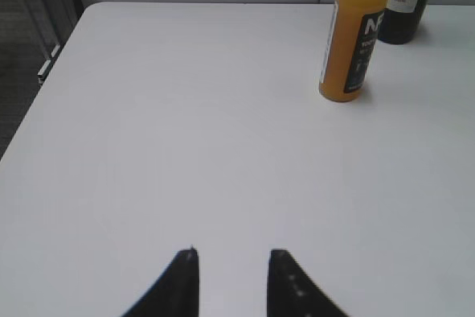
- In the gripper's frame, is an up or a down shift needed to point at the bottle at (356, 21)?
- Up.
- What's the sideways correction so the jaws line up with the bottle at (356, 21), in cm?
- 12.2 cm right.
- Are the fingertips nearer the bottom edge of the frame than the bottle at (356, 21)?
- Yes.
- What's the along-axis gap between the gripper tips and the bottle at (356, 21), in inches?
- 12.2 in.
